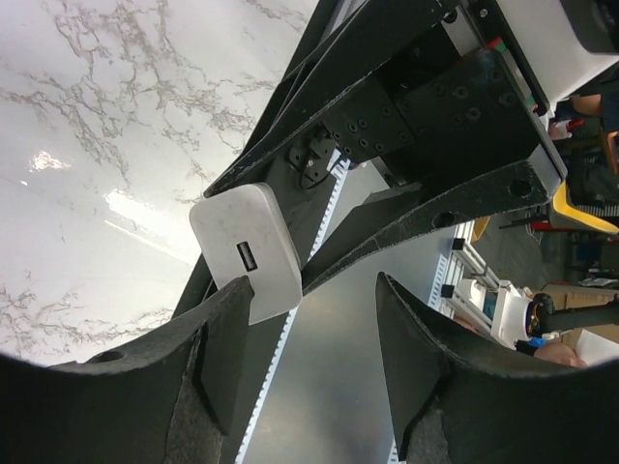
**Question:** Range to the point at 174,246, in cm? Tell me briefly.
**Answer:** The point at 174,246 lies at roughly 40.0 cm from the camera.

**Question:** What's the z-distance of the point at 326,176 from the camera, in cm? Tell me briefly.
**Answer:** The point at 326,176 sits 54.8 cm from the camera.

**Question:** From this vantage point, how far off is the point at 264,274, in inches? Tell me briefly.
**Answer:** The point at 264,274 lies at roughly 6.0 in from the camera.

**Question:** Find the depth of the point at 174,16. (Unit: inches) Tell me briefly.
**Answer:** Looking through the camera, the point at 174,16 is about 15.5 in away.

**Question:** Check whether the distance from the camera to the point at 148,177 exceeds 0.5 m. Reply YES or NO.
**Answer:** NO

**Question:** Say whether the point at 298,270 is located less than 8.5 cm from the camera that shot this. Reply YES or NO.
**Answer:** NO

